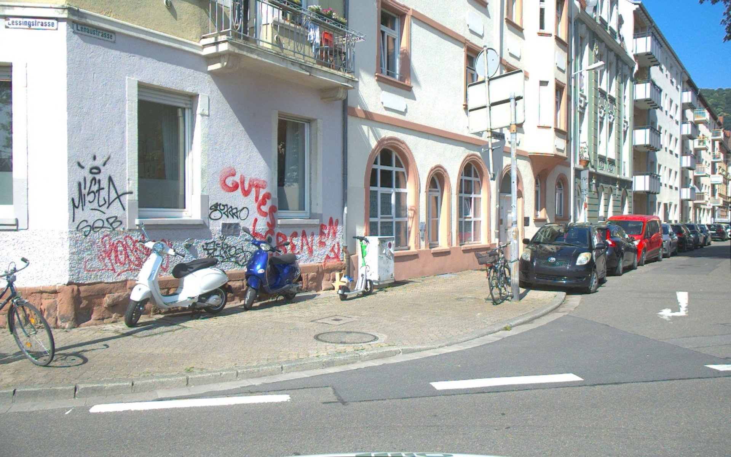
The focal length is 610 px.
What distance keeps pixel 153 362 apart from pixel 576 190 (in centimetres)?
2532

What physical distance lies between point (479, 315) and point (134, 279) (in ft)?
18.0

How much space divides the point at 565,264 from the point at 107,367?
1019cm

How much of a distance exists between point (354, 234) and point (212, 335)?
6185mm

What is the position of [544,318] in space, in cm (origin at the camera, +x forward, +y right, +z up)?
(1040, 293, -151)

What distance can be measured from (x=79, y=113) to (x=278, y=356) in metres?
4.46

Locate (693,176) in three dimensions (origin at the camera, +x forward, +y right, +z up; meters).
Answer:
(65.15, 34.08, 4.86)

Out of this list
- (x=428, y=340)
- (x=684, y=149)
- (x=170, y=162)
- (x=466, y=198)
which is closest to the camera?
(x=428, y=340)

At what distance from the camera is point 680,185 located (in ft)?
182

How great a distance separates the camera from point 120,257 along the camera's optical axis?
29.0 feet

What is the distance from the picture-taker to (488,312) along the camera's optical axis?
414 inches

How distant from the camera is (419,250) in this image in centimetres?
1631

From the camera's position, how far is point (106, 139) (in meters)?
8.90

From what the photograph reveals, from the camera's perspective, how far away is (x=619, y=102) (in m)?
36.0

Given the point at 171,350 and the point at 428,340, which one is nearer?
the point at 171,350

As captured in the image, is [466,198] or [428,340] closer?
[428,340]

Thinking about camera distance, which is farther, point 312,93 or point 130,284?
point 312,93

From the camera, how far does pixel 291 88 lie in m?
12.3

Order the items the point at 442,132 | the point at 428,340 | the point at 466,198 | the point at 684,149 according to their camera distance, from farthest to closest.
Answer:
the point at 684,149 → the point at 466,198 → the point at 442,132 → the point at 428,340

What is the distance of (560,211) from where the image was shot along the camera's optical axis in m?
27.6

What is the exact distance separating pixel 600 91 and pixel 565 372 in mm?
28839

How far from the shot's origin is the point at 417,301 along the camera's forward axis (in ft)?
38.5

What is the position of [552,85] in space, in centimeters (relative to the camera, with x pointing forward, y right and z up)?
(2336, 688, 506)
